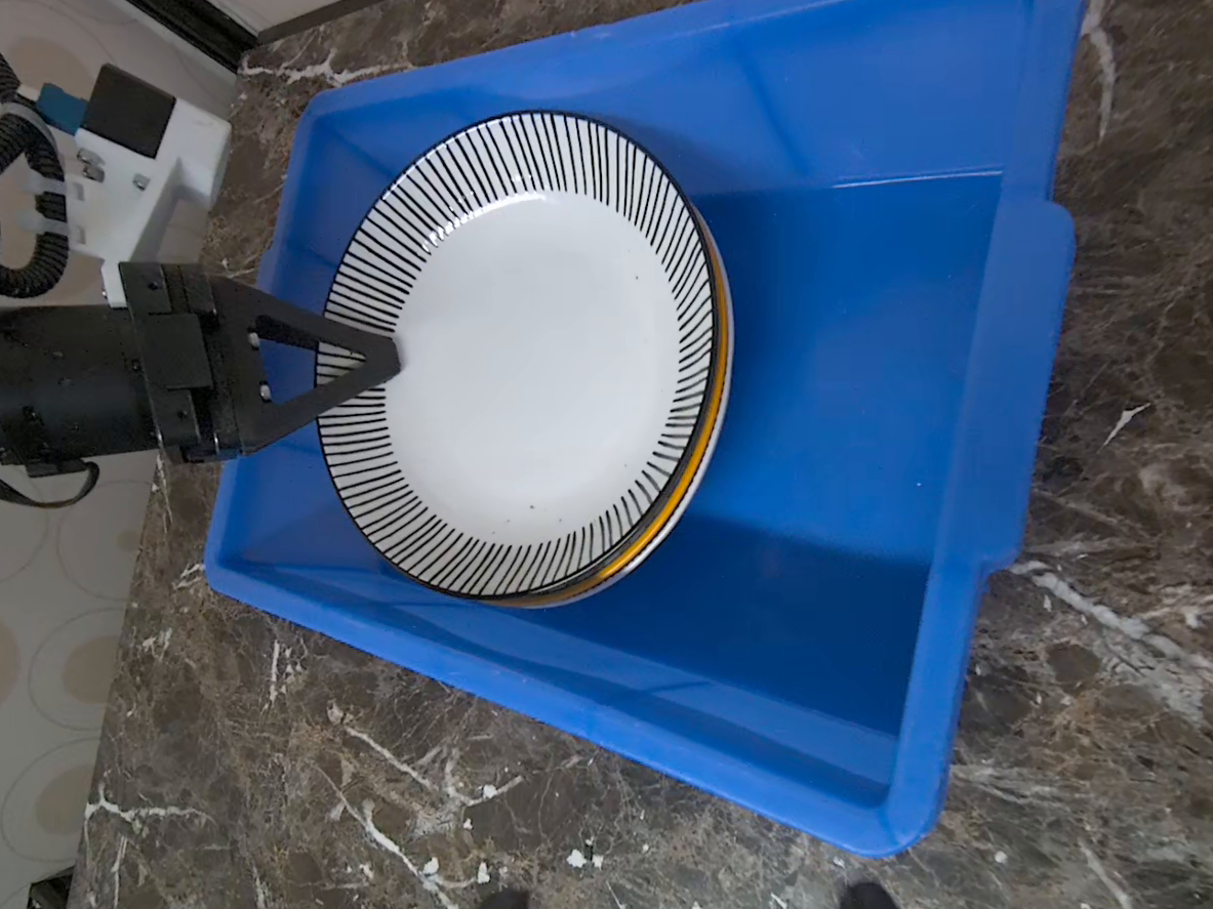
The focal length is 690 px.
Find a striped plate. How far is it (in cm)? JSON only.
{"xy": [533, 347], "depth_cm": 33.8}
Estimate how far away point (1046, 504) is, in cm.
25.8
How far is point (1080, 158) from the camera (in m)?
0.267
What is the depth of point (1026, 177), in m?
0.182
